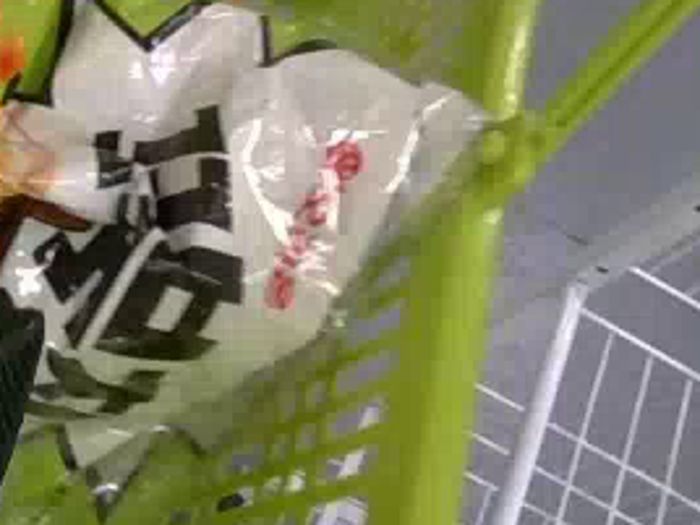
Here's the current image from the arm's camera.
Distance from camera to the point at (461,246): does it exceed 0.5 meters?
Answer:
No.
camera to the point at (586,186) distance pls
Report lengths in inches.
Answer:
The camera is 54.7 inches from the point at (586,186).
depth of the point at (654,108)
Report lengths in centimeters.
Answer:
Approximately 147.6 centimeters.
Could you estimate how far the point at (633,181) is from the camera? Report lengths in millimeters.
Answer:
That's 1422 millimeters.
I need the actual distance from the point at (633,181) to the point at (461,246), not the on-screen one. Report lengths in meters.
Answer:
~1.234 meters
